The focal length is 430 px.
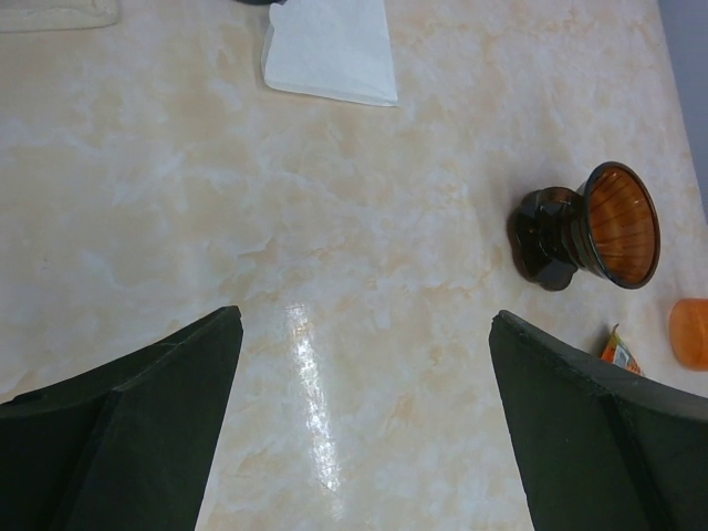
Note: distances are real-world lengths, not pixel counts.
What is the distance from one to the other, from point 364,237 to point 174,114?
0.150 meters

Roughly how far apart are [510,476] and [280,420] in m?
0.215

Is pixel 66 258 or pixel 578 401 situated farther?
pixel 66 258

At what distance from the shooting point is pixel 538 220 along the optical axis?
0.380 m

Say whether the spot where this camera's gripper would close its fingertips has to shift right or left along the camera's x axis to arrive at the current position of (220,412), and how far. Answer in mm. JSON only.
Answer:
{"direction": "left", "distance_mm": 43}

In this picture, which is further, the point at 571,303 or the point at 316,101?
the point at 571,303

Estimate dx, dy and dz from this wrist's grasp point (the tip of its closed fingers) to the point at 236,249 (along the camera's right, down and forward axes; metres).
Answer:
(-0.079, -0.030, 0.125)

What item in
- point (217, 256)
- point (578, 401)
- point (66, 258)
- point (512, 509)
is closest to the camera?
point (578, 401)

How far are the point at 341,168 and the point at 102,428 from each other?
26.8 cm

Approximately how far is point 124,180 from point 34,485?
222 mm

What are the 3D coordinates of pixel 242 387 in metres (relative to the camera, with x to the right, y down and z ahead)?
(-0.072, 0.075, 0.265)

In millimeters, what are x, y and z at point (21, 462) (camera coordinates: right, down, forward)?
(-45, 26, 57)

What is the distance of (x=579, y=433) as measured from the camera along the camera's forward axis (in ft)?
0.284

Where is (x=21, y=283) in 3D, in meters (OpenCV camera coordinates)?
(-0.173, 0.009, 0.218)

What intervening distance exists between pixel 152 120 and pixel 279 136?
0.264 feet

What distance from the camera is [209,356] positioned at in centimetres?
12.2

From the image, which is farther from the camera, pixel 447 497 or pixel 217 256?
pixel 447 497

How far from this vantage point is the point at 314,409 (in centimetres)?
28.6

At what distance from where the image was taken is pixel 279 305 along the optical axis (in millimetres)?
284

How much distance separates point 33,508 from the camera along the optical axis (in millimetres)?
62

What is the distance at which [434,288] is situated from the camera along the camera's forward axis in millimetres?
348

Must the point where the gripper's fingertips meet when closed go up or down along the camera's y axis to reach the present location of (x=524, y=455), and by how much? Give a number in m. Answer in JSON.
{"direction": "down", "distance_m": 0.032}

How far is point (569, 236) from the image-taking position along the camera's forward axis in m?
0.352

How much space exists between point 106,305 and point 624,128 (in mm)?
581

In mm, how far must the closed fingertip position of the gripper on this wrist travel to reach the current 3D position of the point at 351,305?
161

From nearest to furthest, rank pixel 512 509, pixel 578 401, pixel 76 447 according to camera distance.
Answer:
pixel 76 447 < pixel 578 401 < pixel 512 509

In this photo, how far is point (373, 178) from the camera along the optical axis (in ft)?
1.092
